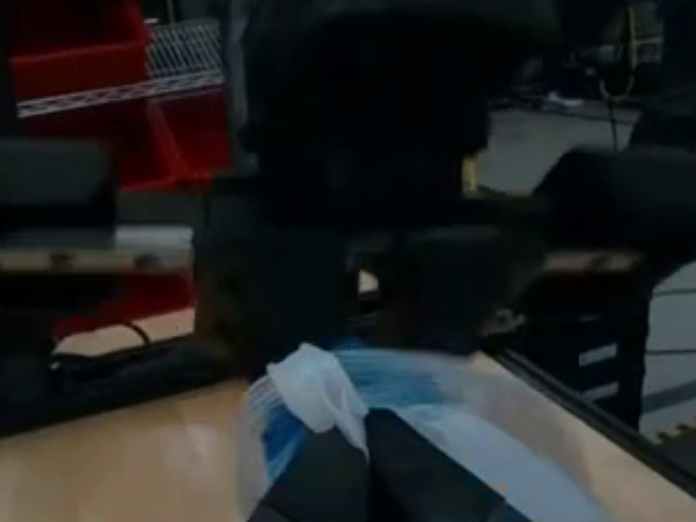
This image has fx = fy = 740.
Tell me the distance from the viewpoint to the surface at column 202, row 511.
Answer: 442 millimeters.
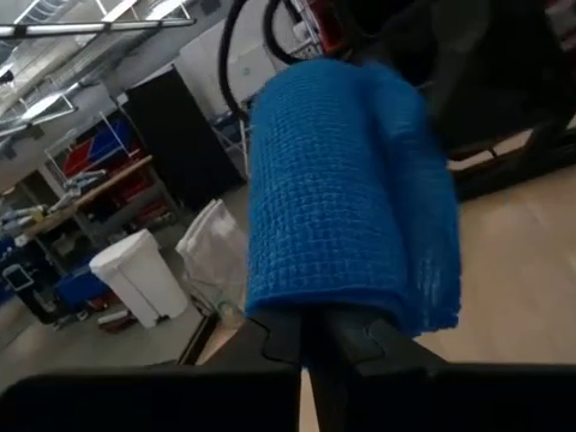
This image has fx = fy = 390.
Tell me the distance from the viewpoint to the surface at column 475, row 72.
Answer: 126 millimeters.
